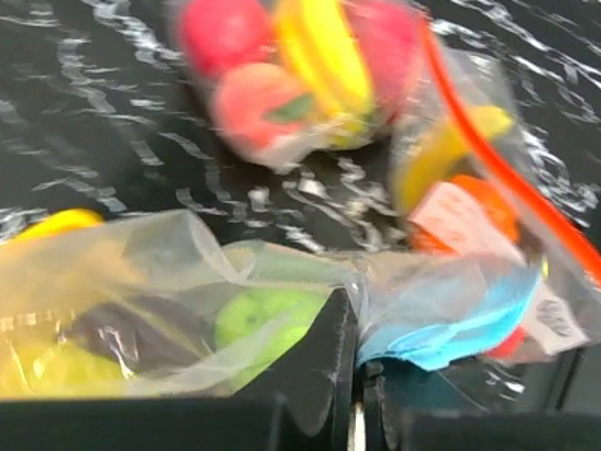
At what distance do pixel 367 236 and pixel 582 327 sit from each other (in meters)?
0.22

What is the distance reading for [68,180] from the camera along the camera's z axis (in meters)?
0.50

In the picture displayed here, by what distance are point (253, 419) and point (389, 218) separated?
0.51m

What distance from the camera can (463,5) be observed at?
64.3cm

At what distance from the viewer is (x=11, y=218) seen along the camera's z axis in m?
0.48

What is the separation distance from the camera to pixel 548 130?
1.994ft

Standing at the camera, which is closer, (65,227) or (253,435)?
(253,435)

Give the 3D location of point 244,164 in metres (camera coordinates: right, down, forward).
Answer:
(-0.048, -0.054, 0.533)

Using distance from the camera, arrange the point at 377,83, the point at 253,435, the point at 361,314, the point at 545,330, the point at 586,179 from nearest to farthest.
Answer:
the point at 253,435
the point at 361,314
the point at 545,330
the point at 377,83
the point at 586,179

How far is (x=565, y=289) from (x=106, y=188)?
36.4cm

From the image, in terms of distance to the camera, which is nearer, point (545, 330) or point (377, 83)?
point (545, 330)

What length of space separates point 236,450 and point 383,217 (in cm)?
51.2

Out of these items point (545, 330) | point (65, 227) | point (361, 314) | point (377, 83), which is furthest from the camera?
point (377, 83)

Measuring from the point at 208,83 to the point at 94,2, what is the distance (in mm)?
150

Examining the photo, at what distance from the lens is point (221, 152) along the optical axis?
0.53 meters

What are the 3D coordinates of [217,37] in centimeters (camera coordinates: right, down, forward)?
(-6.7, -15.3, 49.1)

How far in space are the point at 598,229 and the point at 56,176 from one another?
511mm

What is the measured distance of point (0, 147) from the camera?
50.1 centimetres

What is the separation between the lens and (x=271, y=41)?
508mm

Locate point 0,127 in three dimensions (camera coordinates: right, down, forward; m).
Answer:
(-0.241, -0.079, 0.507)

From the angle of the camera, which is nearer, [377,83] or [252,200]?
[377,83]

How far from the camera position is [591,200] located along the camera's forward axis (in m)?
0.59

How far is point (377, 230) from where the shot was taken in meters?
0.54
